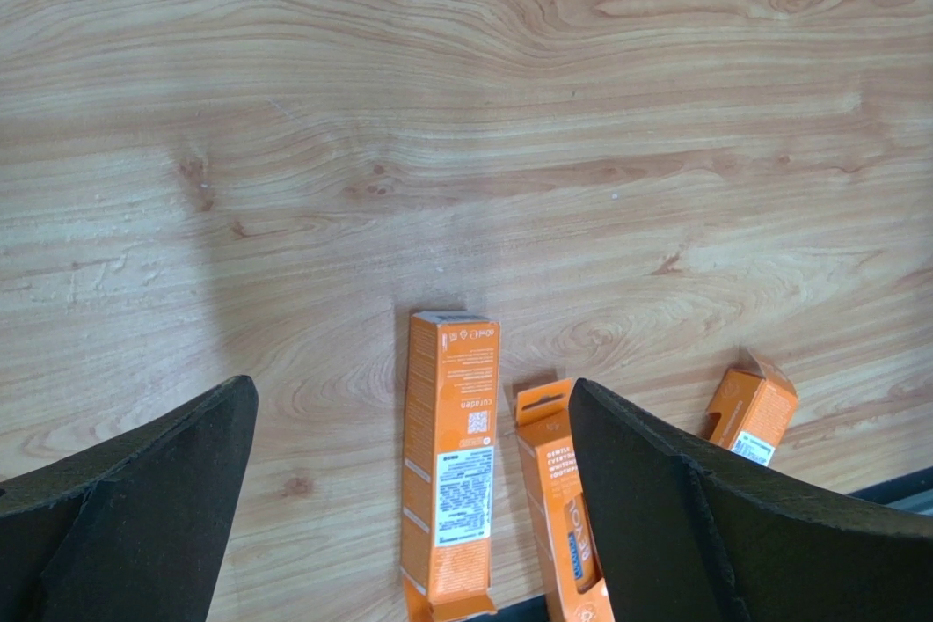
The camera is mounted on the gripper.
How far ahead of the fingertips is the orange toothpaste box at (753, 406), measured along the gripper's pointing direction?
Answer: 10.9 centimeters
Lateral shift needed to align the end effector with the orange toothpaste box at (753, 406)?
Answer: 21.3 centimeters to the right
